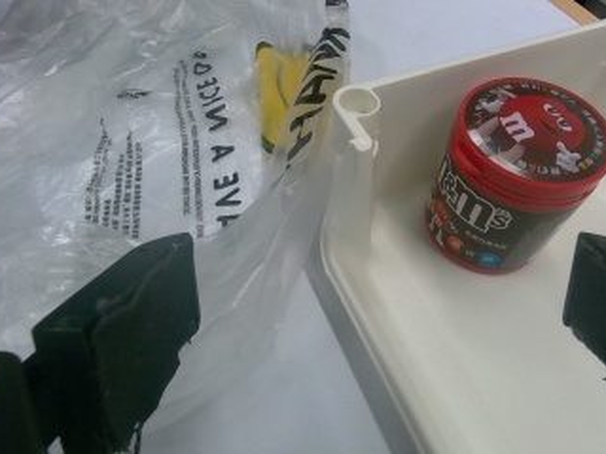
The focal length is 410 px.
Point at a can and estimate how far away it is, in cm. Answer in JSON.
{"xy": [529, 156], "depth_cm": 15.7}
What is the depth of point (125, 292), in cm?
6.2
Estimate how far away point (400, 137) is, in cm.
19.9
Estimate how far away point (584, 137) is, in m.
0.163
